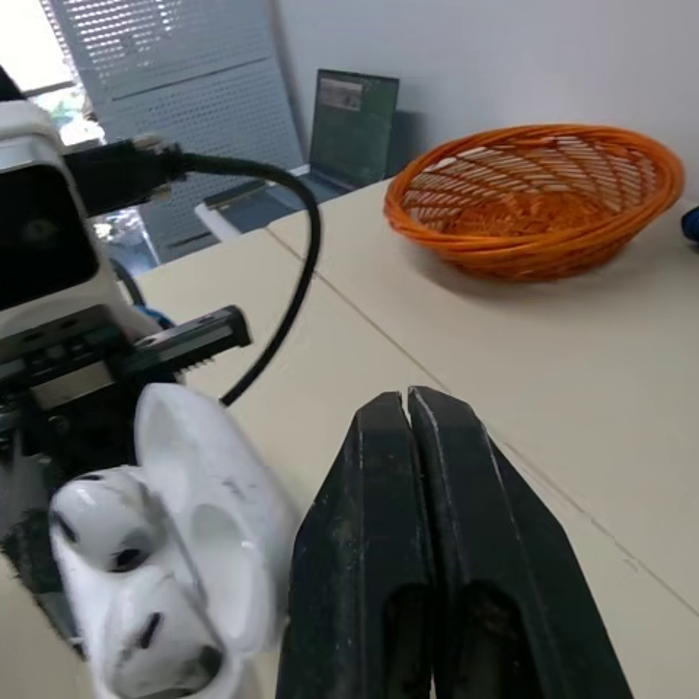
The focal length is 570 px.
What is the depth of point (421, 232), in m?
0.537
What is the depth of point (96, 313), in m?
0.171
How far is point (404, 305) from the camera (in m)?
0.547
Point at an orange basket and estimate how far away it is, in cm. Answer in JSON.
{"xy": [527, 203], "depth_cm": 62.5}
